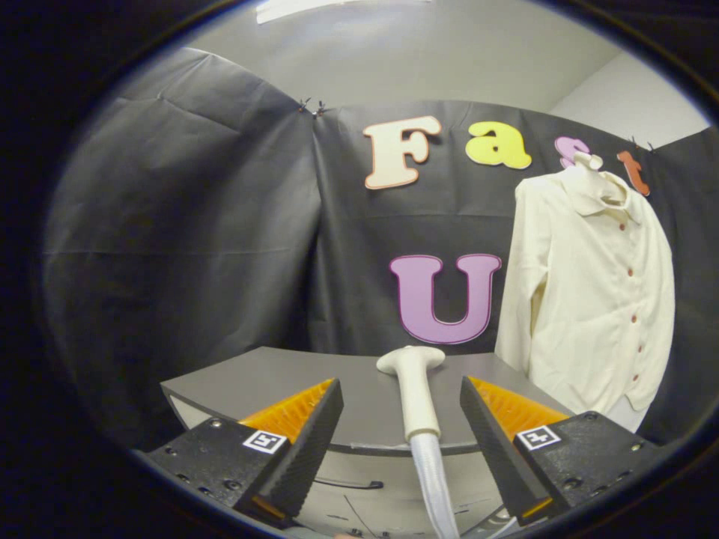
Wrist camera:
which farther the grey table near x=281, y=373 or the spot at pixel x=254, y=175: The spot at pixel x=254, y=175.
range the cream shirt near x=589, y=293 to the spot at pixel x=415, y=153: 26.8 inches.
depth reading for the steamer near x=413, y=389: 9.2 inches.
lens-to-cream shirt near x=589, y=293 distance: 9.9 inches.
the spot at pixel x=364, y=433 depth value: 7.2 inches.
